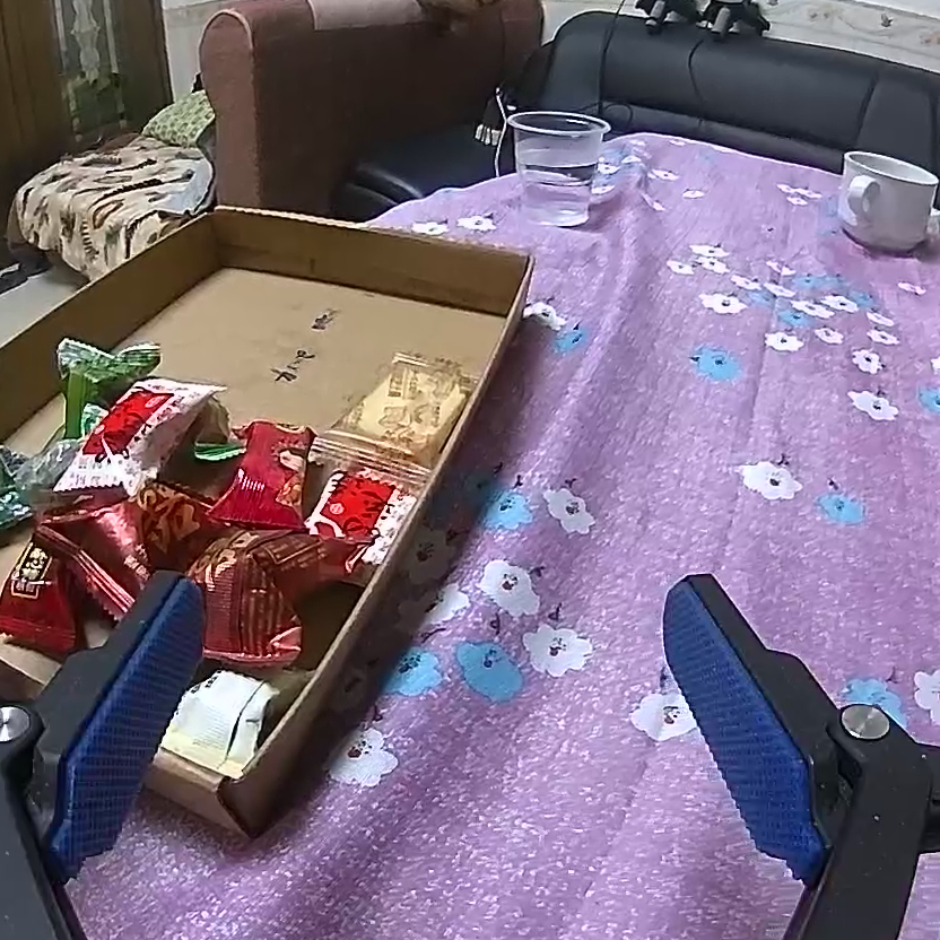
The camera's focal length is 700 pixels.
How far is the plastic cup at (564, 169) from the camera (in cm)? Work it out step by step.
Physical size ≈ 6.1 cm
Opposite edges: (515, 165), (597, 172)
Size in the image = sqrt((597 - 515)^2 + (172 - 165)^2) = 82 px
Depth = focal length * physical size / size in the image = 700 * 6.1 / 82 = 52.1 cm
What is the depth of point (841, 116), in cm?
120.6
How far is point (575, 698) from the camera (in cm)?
18.6
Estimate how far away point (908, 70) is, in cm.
115.7
